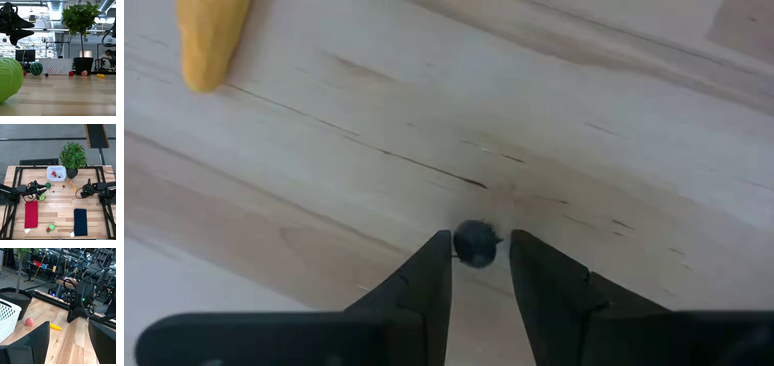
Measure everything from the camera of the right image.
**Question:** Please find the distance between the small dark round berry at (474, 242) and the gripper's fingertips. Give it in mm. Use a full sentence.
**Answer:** From the fingertips, the distance to the small dark round berry at (474, 242) comes to 8 mm.

